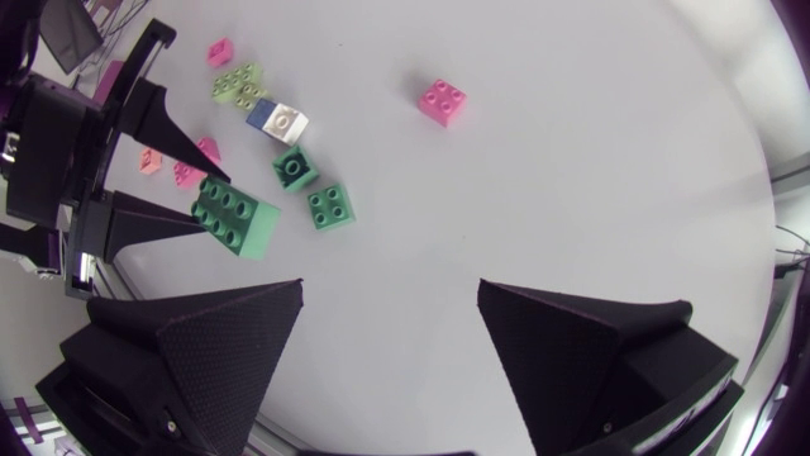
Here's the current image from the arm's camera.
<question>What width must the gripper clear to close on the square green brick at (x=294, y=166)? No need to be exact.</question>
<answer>3 cm</answer>
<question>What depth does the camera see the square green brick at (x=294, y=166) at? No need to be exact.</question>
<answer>25 cm</answer>
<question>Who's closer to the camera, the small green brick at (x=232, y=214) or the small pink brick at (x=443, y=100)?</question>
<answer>the small green brick</answer>
